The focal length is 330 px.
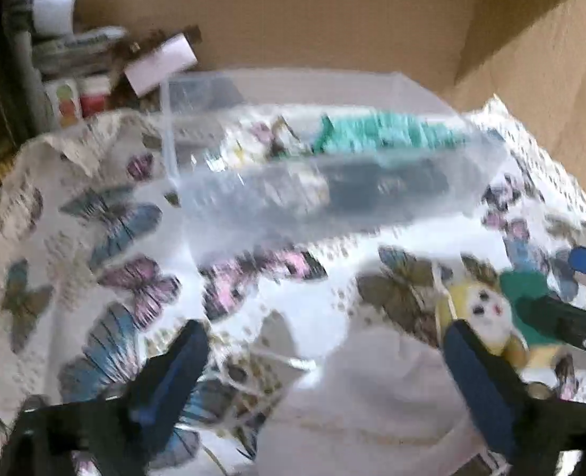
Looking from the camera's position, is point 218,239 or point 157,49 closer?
point 218,239

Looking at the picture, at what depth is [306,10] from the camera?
344mm

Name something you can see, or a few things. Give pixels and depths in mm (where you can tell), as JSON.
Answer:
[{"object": "pale cloth pouch", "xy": [363, 429]}, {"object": "plush", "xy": [483, 311], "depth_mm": 150}]

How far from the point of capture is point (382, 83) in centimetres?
32.4

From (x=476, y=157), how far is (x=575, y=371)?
180mm

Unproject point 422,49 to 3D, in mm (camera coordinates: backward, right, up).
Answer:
(-421, 196, 299)

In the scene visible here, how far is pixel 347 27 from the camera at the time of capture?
0.373 m

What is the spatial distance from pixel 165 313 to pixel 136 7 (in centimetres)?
34.3

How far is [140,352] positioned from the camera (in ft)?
0.492

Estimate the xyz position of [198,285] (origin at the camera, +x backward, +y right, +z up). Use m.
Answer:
(-0.188, -0.057, -0.028)

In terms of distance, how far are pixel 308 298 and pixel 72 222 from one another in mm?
187

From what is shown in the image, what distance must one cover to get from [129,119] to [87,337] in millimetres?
192

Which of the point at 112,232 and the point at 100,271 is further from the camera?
the point at 112,232

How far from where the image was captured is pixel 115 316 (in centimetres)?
16.2

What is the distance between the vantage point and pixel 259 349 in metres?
0.163

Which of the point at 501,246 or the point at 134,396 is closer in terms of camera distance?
the point at 134,396

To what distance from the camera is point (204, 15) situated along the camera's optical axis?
1.024 feet

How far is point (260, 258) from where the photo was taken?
21.0 cm
